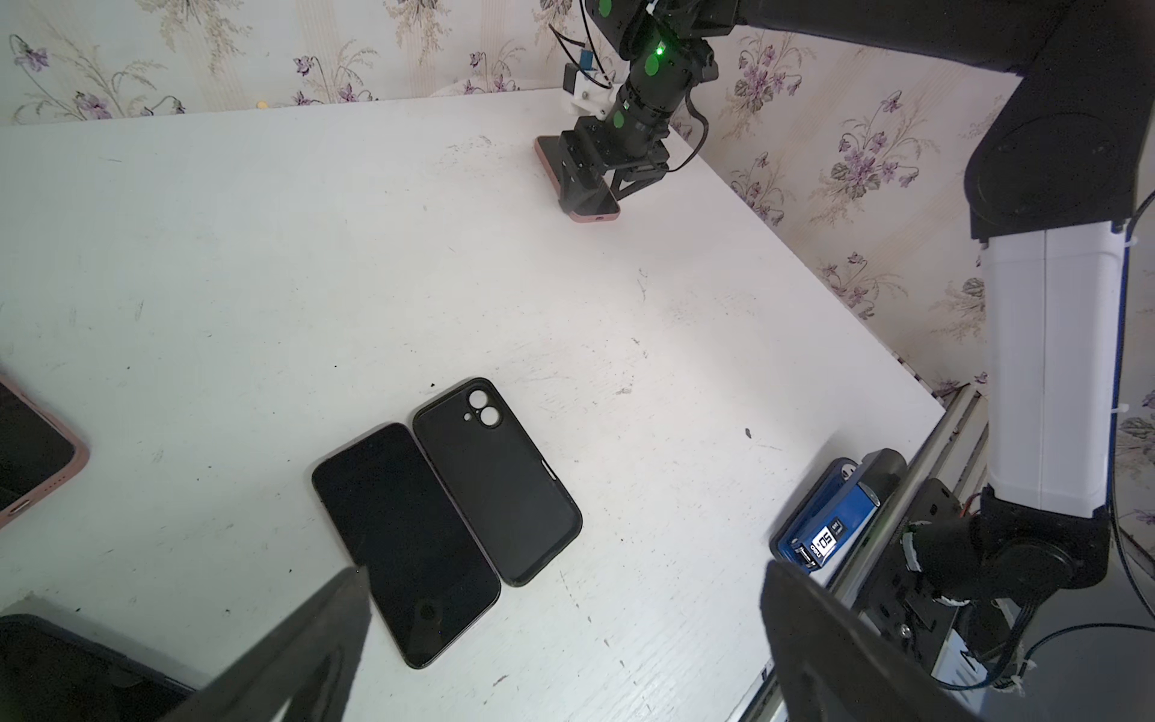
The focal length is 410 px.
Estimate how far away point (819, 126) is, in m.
0.625
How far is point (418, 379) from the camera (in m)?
0.354
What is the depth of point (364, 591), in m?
0.093
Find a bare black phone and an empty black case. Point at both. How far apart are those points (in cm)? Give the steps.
Bare black phone: at (405, 544), depth: about 28.6 cm
Empty black case: at (500, 481), depth: about 32.7 cm
Gap across the image: about 6.6 cm
Depth gap = 32.7 - 28.6 = 4.1 cm
Distance = sqrt(gap across the image^2 + depth gap^2) = sqrt(6.6^2 + 4.1^2) = 7.8 cm
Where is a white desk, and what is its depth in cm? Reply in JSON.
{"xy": [218, 250], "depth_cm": 36.1}
